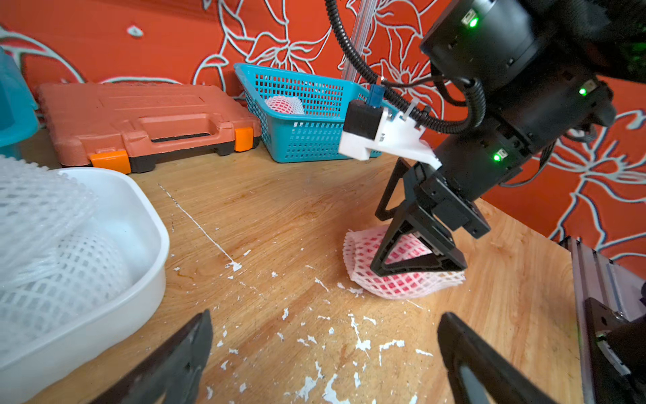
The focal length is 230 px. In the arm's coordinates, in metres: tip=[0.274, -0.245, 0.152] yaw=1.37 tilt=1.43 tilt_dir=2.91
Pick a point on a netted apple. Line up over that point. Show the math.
Netted apple: pixel (395, 287)
Spot straight below the gripper: below the image
Offset right in the image ≈ 0.100 m
Offset up in the image ≈ 0.097 m
Image right, in the arm's axes = (cos(yaw), sin(yaw)) = (cos(1.37), sin(1.37)) = (0.199, 0.980)
Image up, in the arm's axes = (-sin(yaw), cos(yaw)) = (-0.980, 0.199)
Move = offset right · image right + offset up · image up = 0.100 · (0.199, 0.980) + 0.097 · (-0.980, 0.199) = (-0.075, 0.117) m
New position = tip + move = (0.274, -0.245) + (-0.075, 0.117) = (0.199, -0.128) m
Length of the move = √((-0.075)² + 0.117²) = 0.139 m
Lined up already (within 0.02 m)? 0.139 ≥ 0.02, so no
